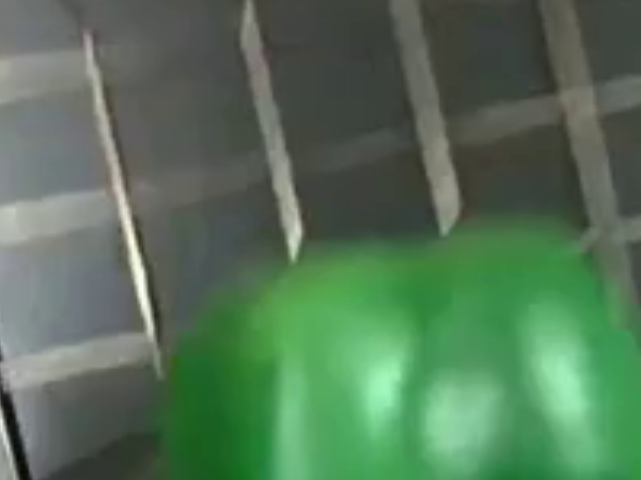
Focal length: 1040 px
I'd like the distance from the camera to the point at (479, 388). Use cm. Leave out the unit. 12.3
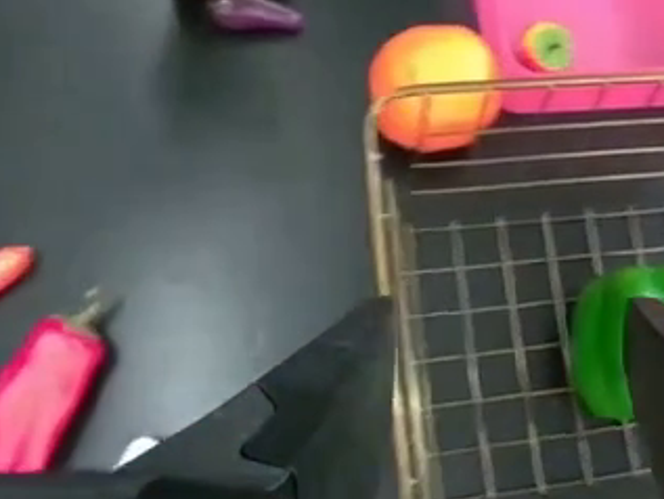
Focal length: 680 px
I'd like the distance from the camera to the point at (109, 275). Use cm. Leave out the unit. 39.8
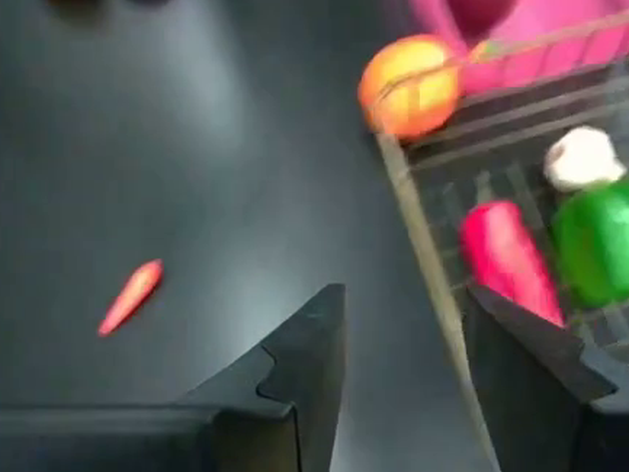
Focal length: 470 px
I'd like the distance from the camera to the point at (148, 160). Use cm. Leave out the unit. 40.4
